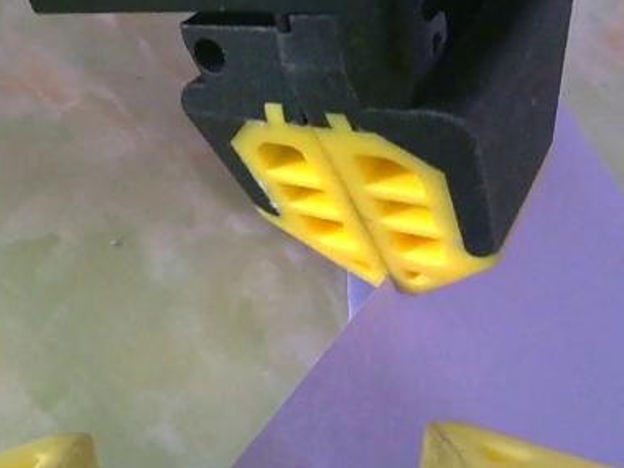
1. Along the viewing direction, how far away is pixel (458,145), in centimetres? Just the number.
8.9
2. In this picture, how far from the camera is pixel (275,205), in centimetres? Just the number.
13.0
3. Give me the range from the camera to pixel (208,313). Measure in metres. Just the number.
0.163
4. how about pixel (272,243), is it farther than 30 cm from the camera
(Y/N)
N
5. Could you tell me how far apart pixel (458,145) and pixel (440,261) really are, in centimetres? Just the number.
3.7
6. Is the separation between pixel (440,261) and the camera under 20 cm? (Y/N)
Y
